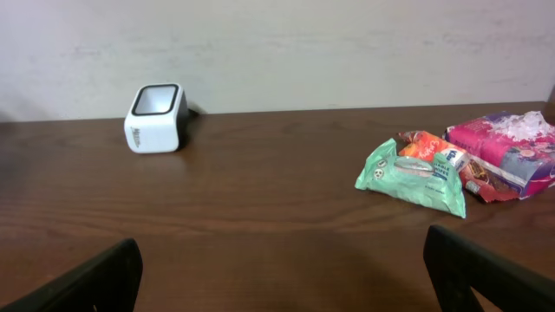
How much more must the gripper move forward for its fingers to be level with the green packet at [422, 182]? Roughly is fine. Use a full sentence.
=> Depth-wise, along the approach, the green packet at [422, 182] lies in front of the fingers by 8 in.
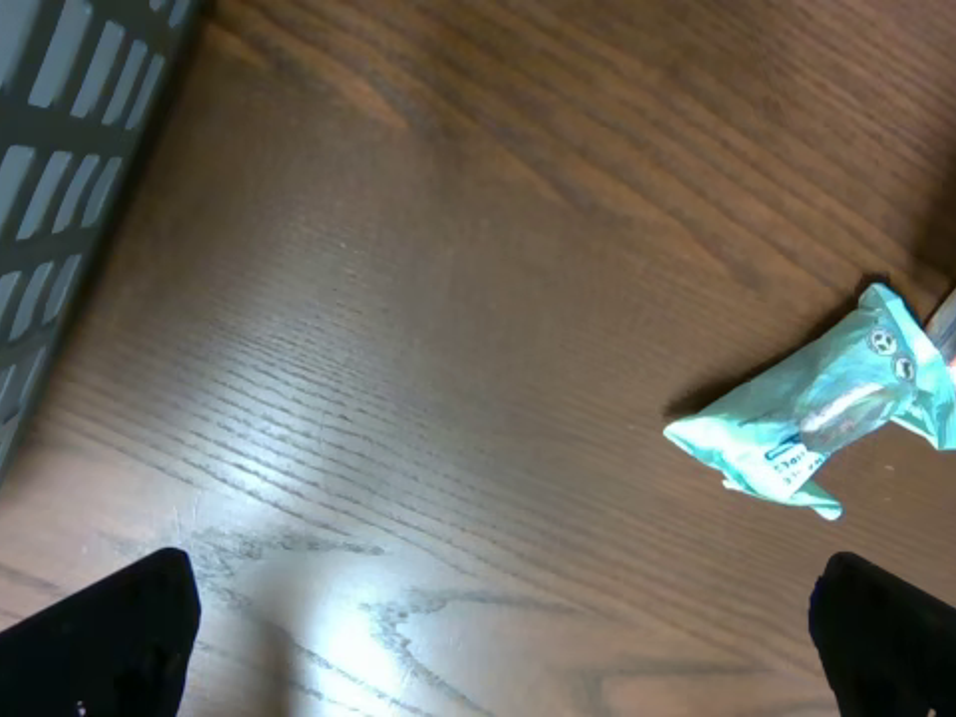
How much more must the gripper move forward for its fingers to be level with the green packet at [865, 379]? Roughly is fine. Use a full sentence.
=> Depth-wise, along the approach, the green packet at [865, 379] lies in front of the fingers by 7 in.
